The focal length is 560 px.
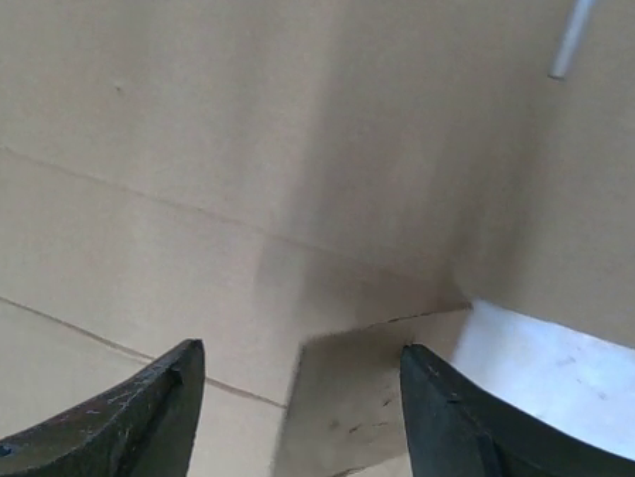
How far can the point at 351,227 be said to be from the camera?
16.0cm

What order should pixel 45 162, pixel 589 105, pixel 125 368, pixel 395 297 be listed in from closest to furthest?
pixel 589 105, pixel 395 297, pixel 45 162, pixel 125 368

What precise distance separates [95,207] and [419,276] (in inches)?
4.26

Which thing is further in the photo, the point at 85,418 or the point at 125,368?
the point at 125,368

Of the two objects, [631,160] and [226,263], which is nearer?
[631,160]

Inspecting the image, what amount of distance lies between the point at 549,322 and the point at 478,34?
7.8cm

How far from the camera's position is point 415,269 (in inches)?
6.24

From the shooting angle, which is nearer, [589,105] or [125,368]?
[589,105]

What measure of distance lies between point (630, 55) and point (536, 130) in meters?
0.02

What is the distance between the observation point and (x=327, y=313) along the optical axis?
0.17 m

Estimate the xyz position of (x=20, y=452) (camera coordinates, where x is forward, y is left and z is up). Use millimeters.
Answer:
(70, 39, -28)

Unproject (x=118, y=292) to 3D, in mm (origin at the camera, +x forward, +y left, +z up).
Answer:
(194, 70, -19)

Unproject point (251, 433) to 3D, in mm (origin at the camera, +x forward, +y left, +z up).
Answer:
(198, 24, -71)

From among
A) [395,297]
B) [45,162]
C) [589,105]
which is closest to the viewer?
[589,105]

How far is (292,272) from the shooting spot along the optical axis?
0.17 m

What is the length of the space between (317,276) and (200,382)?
0.05 m

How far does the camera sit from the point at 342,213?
0.16 meters

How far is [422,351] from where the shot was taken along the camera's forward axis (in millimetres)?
133

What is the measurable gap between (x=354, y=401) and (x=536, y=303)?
57 millimetres

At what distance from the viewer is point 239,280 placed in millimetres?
177

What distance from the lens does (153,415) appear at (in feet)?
0.32

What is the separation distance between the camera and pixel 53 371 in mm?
217
